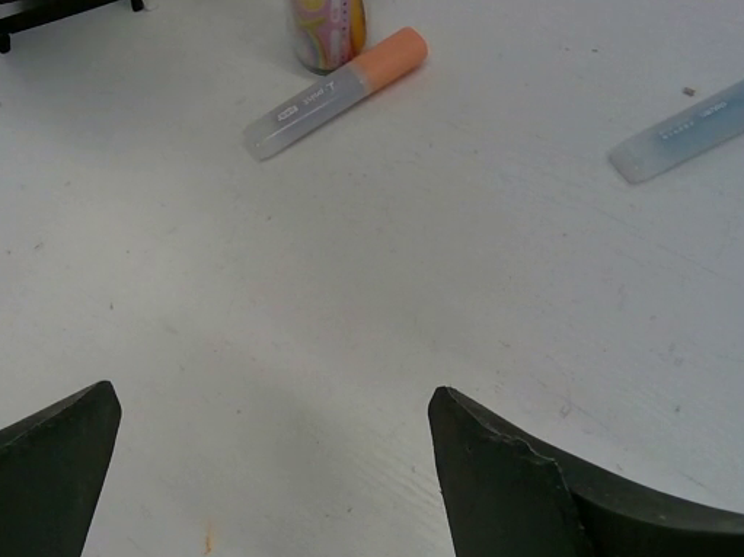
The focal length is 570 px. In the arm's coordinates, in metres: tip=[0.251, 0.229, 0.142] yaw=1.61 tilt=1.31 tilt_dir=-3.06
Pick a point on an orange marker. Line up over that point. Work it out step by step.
Orange marker: pixel (401, 53)
Where the gripper would land: (325, 483)
Gap right in the image ~ 0.050 m
Gap up in the image ~ 0.238 m
Image right, in the arm's axes = (cos(yaw), sin(yaw)) = (cos(1.61), sin(1.61)) = (-0.039, 0.999)
Image up, in the arm's axes = (-sin(yaw), cos(yaw)) = (-0.999, -0.039)
Move = gap right * image right + gap up * image up = 0.050 * (-0.039, 0.999) + 0.238 * (-0.999, -0.039) = (-0.240, 0.041) m
New position = tip + move = (0.251, 0.229) + (-0.240, 0.041) = (0.011, 0.270) m
Length of the move = sqrt((-0.240)**2 + 0.041**2) = 0.243 m
Lined up before the move (within 0.02 m)? 0.243 >= 0.02, so no
